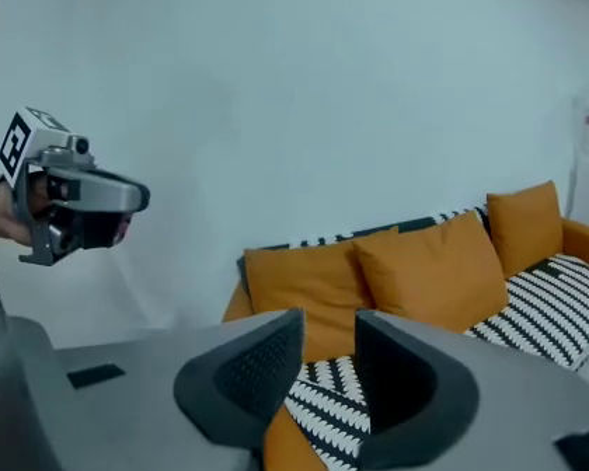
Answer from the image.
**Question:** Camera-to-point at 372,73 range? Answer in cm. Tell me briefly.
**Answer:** 59.0 cm from the camera.

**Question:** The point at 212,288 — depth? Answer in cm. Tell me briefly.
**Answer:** It's 86.4 cm away.

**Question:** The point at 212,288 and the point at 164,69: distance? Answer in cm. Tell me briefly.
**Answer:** Roughly 80.3 cm.

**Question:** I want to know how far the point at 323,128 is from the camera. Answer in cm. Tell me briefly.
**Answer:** About 66.6 cm.

